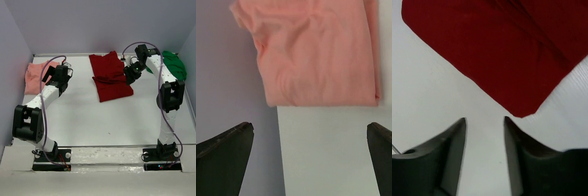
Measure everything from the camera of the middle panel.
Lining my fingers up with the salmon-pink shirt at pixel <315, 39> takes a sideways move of 0.2 inches to the right.
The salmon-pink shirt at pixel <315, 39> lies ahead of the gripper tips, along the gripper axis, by 6.0 inches.
